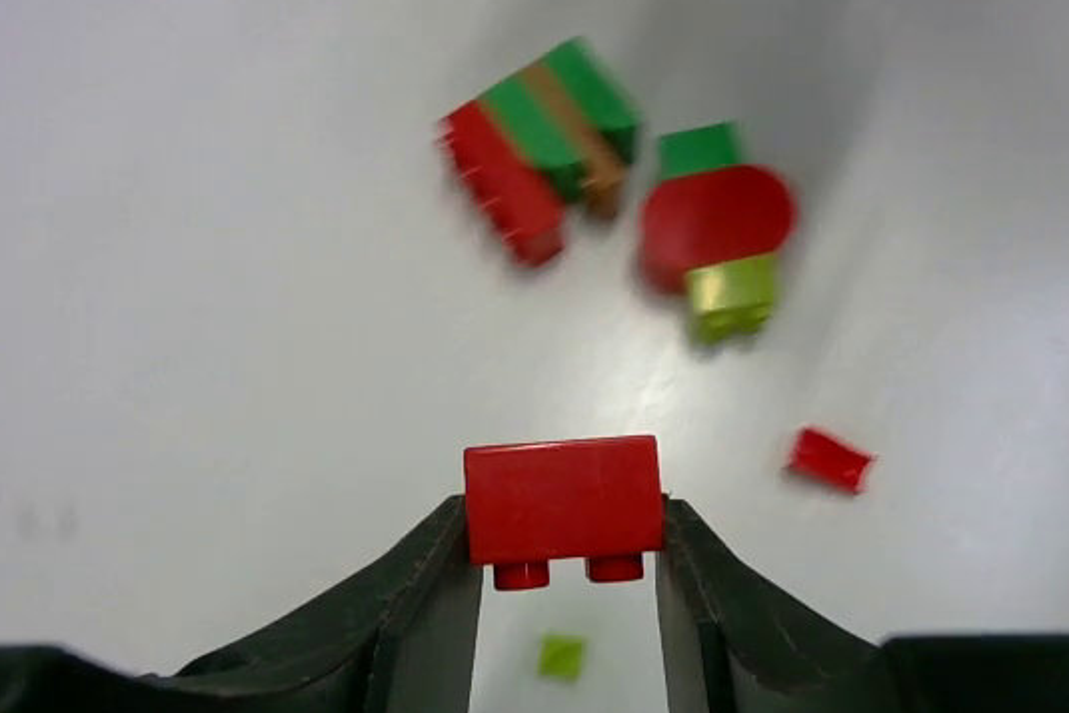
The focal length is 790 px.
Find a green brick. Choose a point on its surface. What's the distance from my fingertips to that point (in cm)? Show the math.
Where the fingertips would meet: pixel (569, 517), depth: about 14.9 cm
Green brick: pixel (586, 78), depth: about 31.6 cm
Forward = object depth - fingertip depth = 31.6 - 14.9 = 16.7 cm
Right of the fingertips: about -0.1 cm
Down from the fingertips: about -15.7 cm
Total distance = sqrt(forward^2 + right^2 + down^2) = sqrt(16.7^2 + (-0.1)^2 + (-15.7)^2) = 22.9 cm
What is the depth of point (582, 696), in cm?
30.3
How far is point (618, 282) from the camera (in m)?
0.332
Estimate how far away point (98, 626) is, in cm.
31.1
